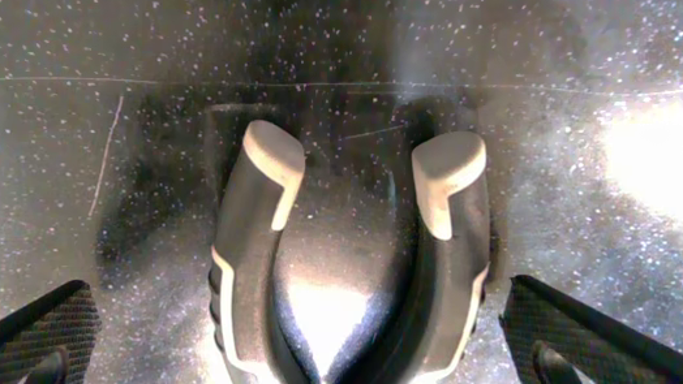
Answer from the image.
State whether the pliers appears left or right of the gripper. Confirmed: right.
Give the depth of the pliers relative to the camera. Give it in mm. It's about 92 mm away.
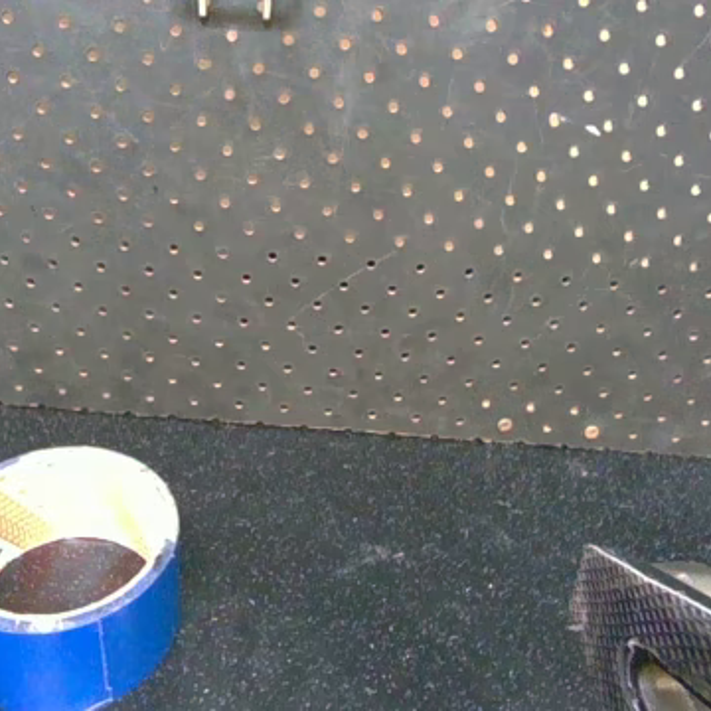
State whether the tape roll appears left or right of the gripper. Confirmed: left.
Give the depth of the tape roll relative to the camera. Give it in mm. It's about 211 mm away.
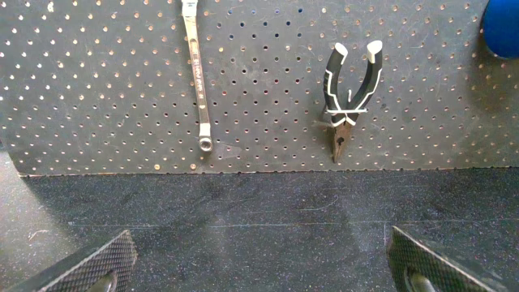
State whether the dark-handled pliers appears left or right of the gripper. Confirmed: right.
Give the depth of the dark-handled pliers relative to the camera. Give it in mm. It's about 300 mm away.
